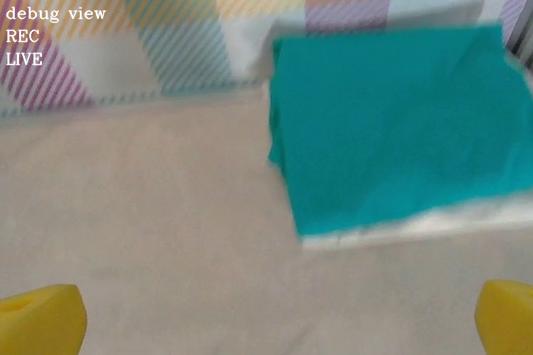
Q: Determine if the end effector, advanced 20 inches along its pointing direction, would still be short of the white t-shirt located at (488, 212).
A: no
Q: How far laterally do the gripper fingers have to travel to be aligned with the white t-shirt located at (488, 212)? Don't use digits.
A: seven inches to the right
